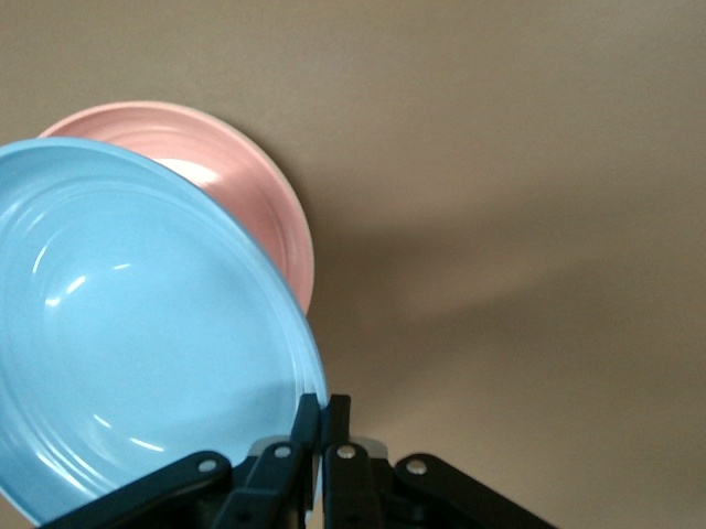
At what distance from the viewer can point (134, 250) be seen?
0.18 m

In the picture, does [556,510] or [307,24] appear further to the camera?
[556,510]

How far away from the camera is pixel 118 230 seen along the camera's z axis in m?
0.18

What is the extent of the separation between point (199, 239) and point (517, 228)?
20.5 cm

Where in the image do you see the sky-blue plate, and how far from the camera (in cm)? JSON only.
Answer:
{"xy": [134, 331], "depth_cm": 19.2}

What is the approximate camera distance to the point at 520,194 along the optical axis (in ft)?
0.92

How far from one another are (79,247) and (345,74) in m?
0.18

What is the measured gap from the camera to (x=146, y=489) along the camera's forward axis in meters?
0.10

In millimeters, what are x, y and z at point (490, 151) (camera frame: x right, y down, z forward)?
(87, -74, 276)

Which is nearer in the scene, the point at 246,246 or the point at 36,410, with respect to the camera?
the point at 246,246

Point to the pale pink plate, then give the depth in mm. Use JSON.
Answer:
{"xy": [259, 186], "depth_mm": 259}

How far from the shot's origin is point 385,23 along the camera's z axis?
0.26m

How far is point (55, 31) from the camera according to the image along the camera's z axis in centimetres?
26.4

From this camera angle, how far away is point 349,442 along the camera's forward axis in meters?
0.12

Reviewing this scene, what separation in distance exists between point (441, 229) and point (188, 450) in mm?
196

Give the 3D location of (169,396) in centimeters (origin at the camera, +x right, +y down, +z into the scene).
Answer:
(-8.7, 6.1, 19.8)

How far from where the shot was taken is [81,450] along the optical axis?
0.674ft

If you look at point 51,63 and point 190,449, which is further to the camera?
point 51,63

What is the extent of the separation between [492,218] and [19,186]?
25.3 centimetres
